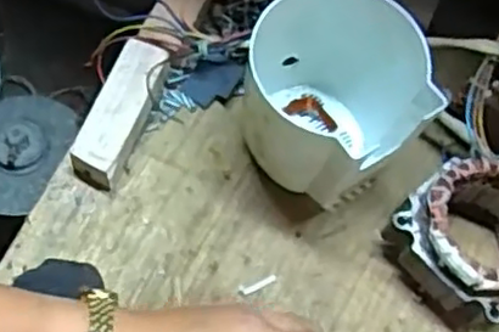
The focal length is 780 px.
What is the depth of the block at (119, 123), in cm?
66.6
